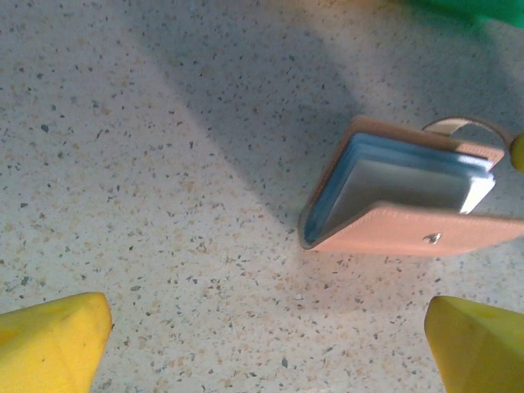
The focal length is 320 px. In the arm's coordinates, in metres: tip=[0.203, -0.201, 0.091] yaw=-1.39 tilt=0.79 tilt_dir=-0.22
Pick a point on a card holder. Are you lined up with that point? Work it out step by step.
Card holder: pixel (393, 233)
Spot straight below the gripper: (209, 295)
Gap right in the picture ~ 0.080 m
Gap up in the picture ~ 0.031 m
Picture right, in the arm's axes = (cos(yaw), sin(yaw)) = (cos(-1.39), sin(-1.39)) = (0.180, -0.984)
Picture up, in the arm's axes = (-sin(yaw), cos(yaw)) = (0.984, 0.180)
Move = gap right * picture right + gap up * picture up = 0.080 * (0.180, -0.984) + 0.031 * (0.984, 0.180) = (0.045, -0.073) m
Target = tip + move = (0.203, -0.201) + (0.045, -0.073) = (0.248, -0.274) m
Distance to move = sqrt(0.045**2 + (-0.073)**2) = 0.086 m
Lined up (within 0.02 m)? 0.086 >= 0.02, so no
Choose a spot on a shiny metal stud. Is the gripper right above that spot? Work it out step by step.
Shiny metal stud: pixel (433, 237)
Spot straight below the gripper: (209, 295)
Gap right in the picture ~ 0.101 m
Gap up in the picture ~ 0.029 m
Picture right, in the arm's axes = (cos(yaw), sin(yaw)) = (cos(-1.39), sin(-1.39)) = (0.180, -0.984)
Picture up, in the arm's axes = (-sin(yaw), cos(yaw)) = (0.984, 0.180)
Move = gap right * picture right + gap up * picture up = 0.101 * (0.180, -0.984) + 0.029 * (0.984, 0.180) = (0.047, -0.094) m
Target = tip + move = (0.203, -0.201) + (0.047, -0.094) = (0.250, -0.295) m
Distance to move = sqrt(0.047**2 + (-0.094)**2) = 0.105 m
Lined up (within 0.02 m)? 0.105 >= 0.02, so no
